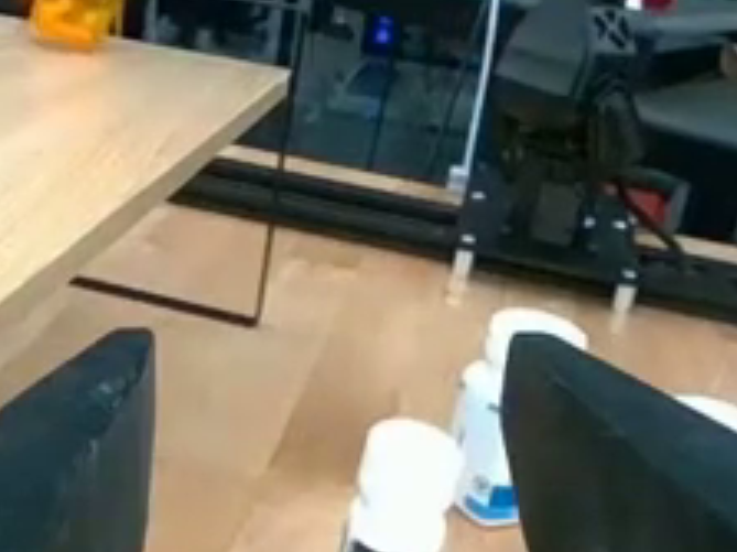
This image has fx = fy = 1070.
Q: Please report the distance between the lens and the surface at (613, 322).
A: approx. 69.8 centimeters
Q: camera to the surface at (318, 312) distance pls
A: approx. 62.5 centimeters
Q: Say which is more distant from the camera: the surface at (626, 480) or the surface at (560, 262).
A: the surface at (560, 262)
Q: Pick the farther one: the surface at (87, 47) or the surface at (325, 246).
A: the surface at (325, 246)
Q: In this picture, how far from the camera is the surface at (64, 84)?
A: approx. 45.3 centimeters
Q: distance the surface at (64, 84) and the surface at (318, 312)
A: approx. 22.6 centimeters
